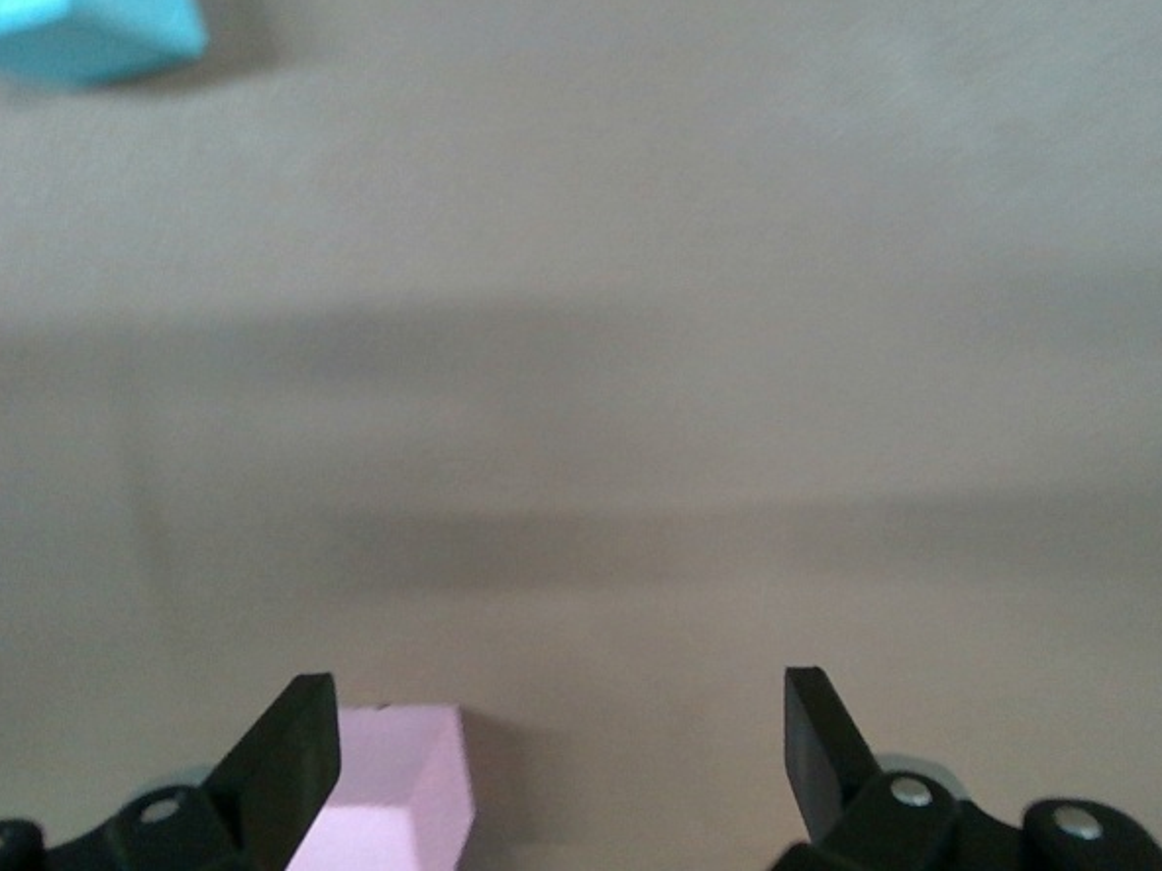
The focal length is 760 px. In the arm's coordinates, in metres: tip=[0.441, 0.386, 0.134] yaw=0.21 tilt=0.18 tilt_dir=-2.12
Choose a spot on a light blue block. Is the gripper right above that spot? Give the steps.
Light blue block: pixel (85, 6)
Where the gripper would land: (626, 472)
Gap right in the picture ≈ -0.150 m
Gap up in the picture ≈ 0.158 m
Picture right, in the arm's axes = (cos(yaw), sin(yaw)) = (cos(0.21), sin(0.21)) = (0.978, 0.208)
Picture up, in the arm's axes = (-sin(yaw), cos(yaw)) = (-0.208, 0.978)
Move = gap right × picture right + gap up × picture up = -0.150 × (0.978, 0.208) + 0.158 × (-0.208, 0.978) = (-0.180, 0.123) m
Goal = tip + move = (0.441, 0.386) + (-0.180, 0.123) = (0.261, 0.509) m
Length of the move = √((-0.180)² + 0.123²) = 0.218 m
Lined up (within 0.02 m)? 0.218 ≥ 0.02, so no
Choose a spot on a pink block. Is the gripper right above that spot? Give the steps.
Pink block: pixel (399, 811)
Where the gripper would land: (626, 472)
Gap right in the picture ≈ -0.078 m
Gap up in the picture ≈ -0.110 m
Picture right, in the arm's axes = (cos(yaw), sin(yaw)) = (cos(0.21), sin(0.21)) = (0.978, 0.208)
Picture up, in the arm's axes = (-sin(yaw), cos(yaw)) = (-0.208, 0.978)
Move = gap right × picture right + gap up × picture up = -0.078 × (0.978, 0.208) + (-0.110) × (-0.208, 0.978) = (-0.053, -0.124) m
Goal = tip + move = (0.441, 0.386) + (-0.053, -0.124) = (0.388, 0.262) m
Length of the move = √((-0.053)² + (-0.124)²) = 0.135 m
Lined up (within 0.02 m)? 0.135 ≥ 0.02, so no
